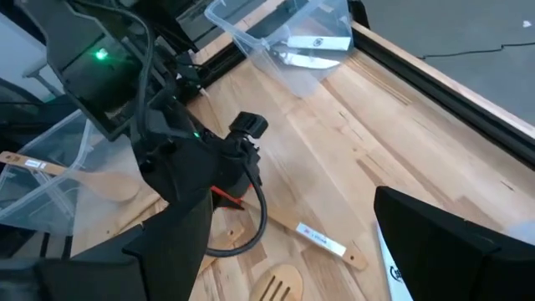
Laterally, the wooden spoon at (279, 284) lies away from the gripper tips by 0.2 cm to the left.
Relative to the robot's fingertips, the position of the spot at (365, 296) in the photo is lower.
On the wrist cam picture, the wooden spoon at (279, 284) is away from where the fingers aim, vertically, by 22.4 cm down.
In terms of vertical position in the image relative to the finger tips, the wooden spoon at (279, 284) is further down.
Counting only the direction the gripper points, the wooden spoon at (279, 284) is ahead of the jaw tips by 16.4 cm.
